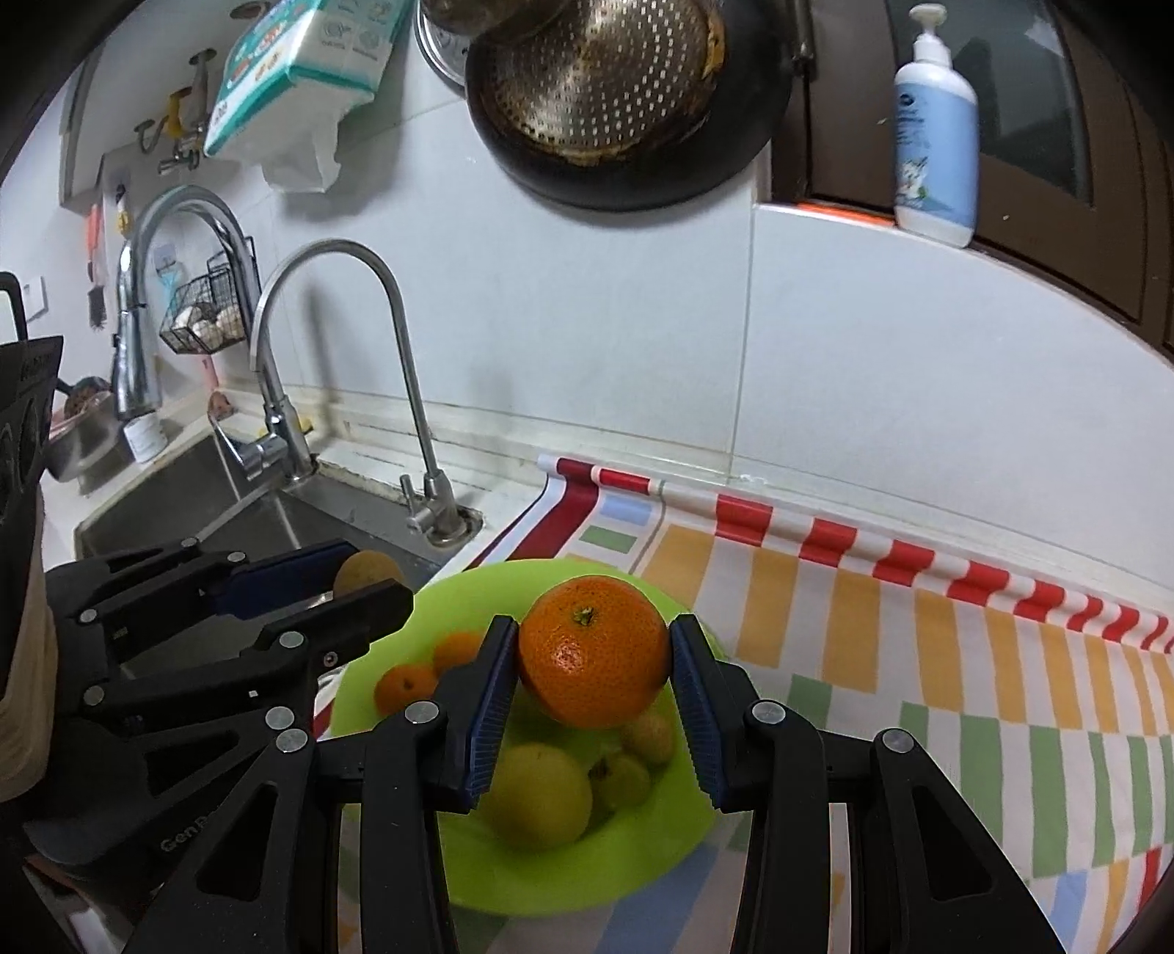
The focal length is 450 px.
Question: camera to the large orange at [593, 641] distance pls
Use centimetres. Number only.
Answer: 10.3

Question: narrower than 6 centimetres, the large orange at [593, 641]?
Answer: yes

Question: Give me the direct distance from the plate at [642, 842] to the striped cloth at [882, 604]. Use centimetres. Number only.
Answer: 23.7

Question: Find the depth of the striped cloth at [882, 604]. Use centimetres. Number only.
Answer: 27.7

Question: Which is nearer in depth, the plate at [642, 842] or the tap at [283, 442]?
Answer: plate

